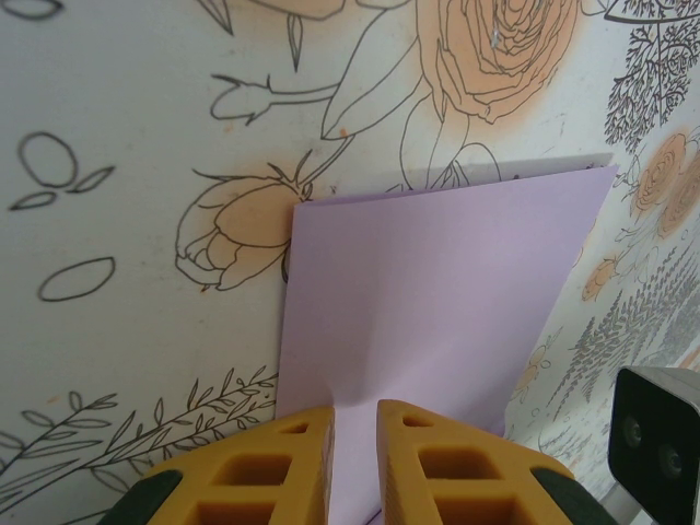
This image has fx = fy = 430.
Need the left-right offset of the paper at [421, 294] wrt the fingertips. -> 14 millimeters right
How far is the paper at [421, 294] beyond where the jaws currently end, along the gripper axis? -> 9 millimeters
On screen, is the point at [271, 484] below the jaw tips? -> yes
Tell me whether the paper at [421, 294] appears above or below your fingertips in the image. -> above
